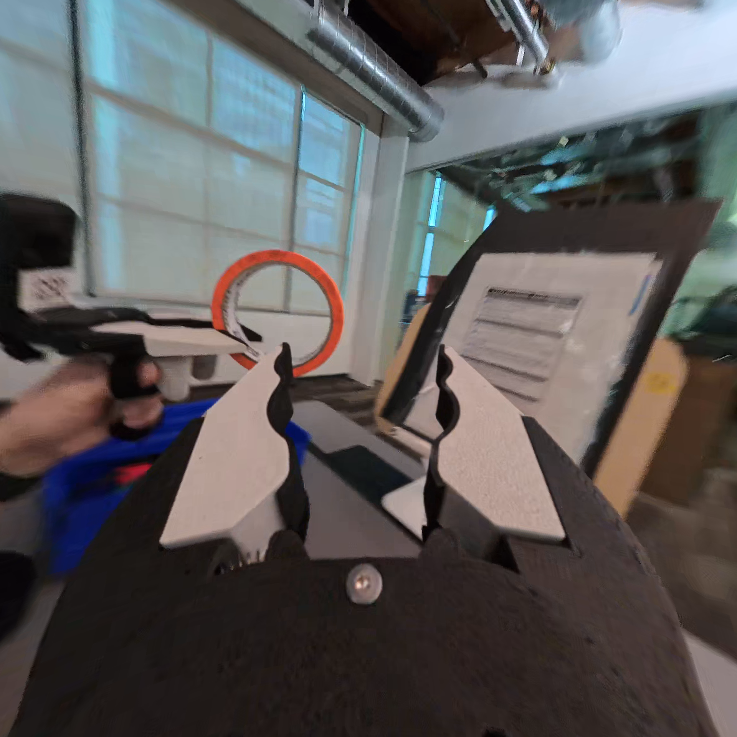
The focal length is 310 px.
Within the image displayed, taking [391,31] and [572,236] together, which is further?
[391,31]

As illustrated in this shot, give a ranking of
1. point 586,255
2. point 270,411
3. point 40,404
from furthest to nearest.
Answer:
point 586,255, point 40,404, point 270,411

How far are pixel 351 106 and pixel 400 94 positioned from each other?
0.74 m

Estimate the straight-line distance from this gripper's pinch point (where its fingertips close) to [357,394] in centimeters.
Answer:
326.4

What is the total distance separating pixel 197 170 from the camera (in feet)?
8.06

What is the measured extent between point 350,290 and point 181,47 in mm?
2299

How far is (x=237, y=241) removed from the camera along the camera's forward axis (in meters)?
2.78

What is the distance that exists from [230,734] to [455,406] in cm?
7.8

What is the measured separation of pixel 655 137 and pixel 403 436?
4506mm

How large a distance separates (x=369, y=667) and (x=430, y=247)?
16.133ft

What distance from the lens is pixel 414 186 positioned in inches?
136.03

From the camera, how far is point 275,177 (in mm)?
2857

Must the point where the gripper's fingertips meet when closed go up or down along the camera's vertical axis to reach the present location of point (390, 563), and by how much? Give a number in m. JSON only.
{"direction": "down", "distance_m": 0.046}

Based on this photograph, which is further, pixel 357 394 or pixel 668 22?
pixel 357 394

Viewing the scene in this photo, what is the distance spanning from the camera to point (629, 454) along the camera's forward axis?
303mm

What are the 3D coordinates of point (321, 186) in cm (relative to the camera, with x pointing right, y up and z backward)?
(-48.1, 187.8, -318.8)

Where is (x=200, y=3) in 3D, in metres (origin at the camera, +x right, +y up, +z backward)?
(-1.173, 2.549, -2.160)

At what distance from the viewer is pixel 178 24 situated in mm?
2171

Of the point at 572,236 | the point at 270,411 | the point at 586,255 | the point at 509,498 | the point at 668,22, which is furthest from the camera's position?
the point at 668,22

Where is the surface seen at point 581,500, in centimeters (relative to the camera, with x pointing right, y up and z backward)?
(4.6, -2.9, -6.7)

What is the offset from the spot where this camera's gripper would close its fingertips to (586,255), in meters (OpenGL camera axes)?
(0.270, 0.126, -0.227)

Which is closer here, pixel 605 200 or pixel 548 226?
pixel 548 226

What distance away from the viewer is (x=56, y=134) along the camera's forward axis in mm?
1936

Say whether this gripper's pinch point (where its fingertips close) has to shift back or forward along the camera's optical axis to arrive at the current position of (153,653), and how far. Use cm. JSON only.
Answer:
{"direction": "back", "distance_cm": 11.0}

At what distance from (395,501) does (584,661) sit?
51.1cm

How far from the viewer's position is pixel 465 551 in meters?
0.07

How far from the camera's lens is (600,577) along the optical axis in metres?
0.05
